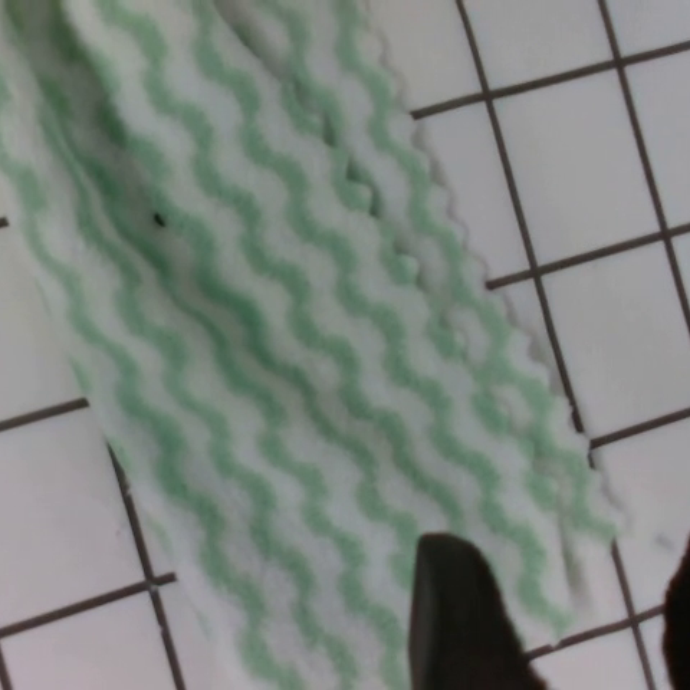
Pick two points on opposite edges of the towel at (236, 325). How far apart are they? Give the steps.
Real size: about 10.5 cm
Edge pixels: (90, 400), (450, 217)
Size in the image = sqrt((450 - 90)^2 + (400 - 217)^2) = 404 px
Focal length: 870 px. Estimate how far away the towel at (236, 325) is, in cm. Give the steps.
Depth = focal length * real size / size in the image = 870 * 10.5 / 404 = 22.6 cm
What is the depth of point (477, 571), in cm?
10.3
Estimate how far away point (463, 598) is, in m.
0.096
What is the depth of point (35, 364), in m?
0.213
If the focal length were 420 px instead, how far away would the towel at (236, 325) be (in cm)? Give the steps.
Depth = focal length * real size / size in the image = 420 * 10.5 / 404 = 10.9 cm
